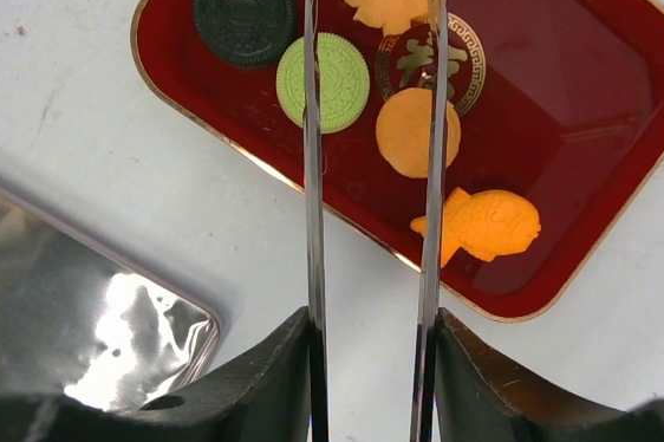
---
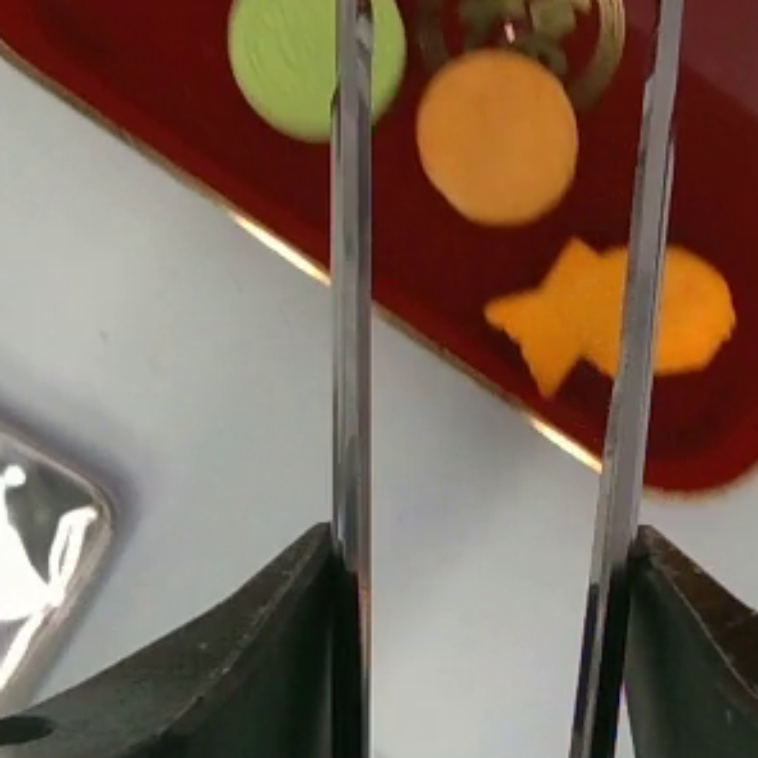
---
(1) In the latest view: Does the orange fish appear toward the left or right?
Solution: right
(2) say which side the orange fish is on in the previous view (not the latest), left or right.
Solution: right
